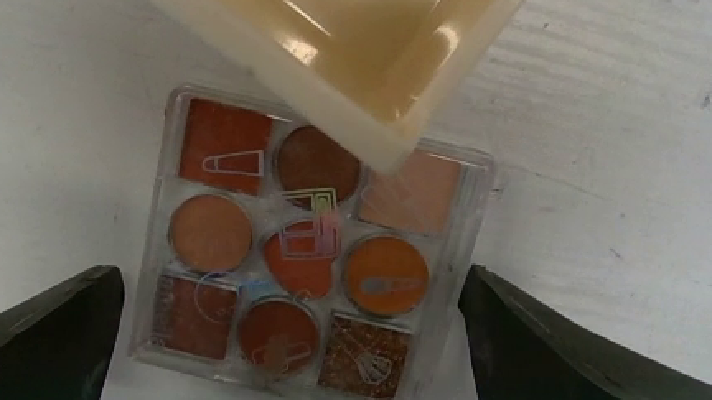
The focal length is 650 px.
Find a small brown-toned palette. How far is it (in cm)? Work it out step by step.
Pixel: (302, 279)
Edges: (150, 221), (458, 292)
Apparent span = sqrt((458 - 150)^2 + (292 - 221)^2) = 316 px
True span ≈ 7.4 cm
Distance from the camera = focal length * true span / apparent span = 650 * 7.4 / 316 = 15.2 cm
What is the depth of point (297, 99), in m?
0.068
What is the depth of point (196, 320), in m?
0.156
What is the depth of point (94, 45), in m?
0.144
